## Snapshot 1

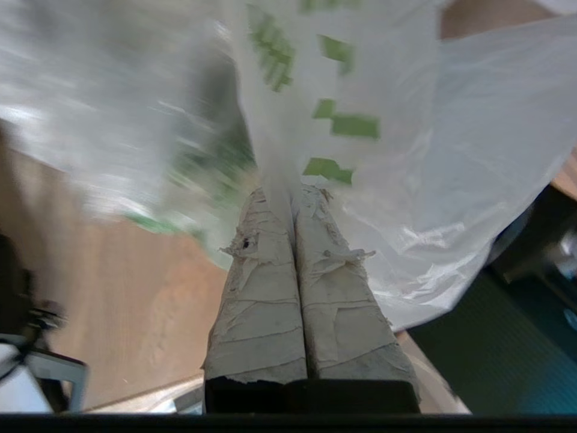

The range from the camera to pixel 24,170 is 46.1 cm.
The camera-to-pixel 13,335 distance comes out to 34.6 cm.
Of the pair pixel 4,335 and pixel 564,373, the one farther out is pixel 564,373.
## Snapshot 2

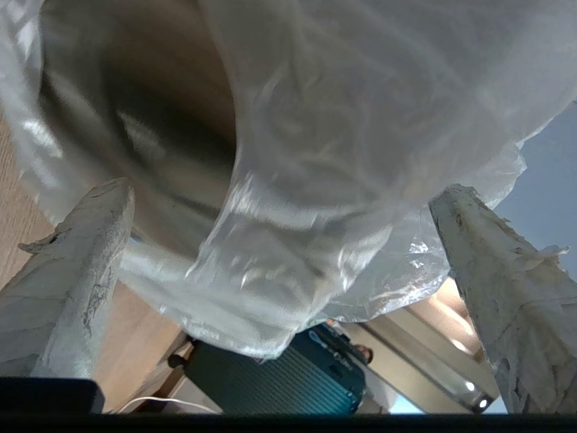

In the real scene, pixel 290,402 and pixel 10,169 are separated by 130.7 cm, point to point.
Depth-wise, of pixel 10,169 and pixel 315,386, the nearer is pixel 10,169.
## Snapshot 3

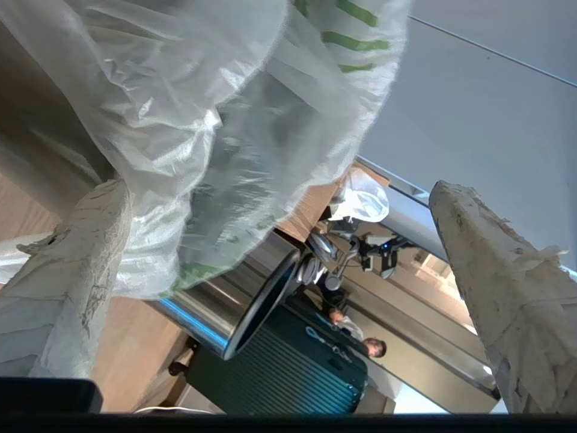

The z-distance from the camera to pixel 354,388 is 135.5 cm.
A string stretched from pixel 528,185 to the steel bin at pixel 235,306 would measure 72.8 cm.
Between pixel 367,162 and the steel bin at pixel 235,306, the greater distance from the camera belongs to pixel 367,162.
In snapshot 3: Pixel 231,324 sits 55.0 cm from the camera.
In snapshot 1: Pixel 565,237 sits 102.9 cm from the camera.
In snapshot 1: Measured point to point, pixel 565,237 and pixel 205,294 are 90.9 cm apart.
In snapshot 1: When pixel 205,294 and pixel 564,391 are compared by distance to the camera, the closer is pixel 205,294.
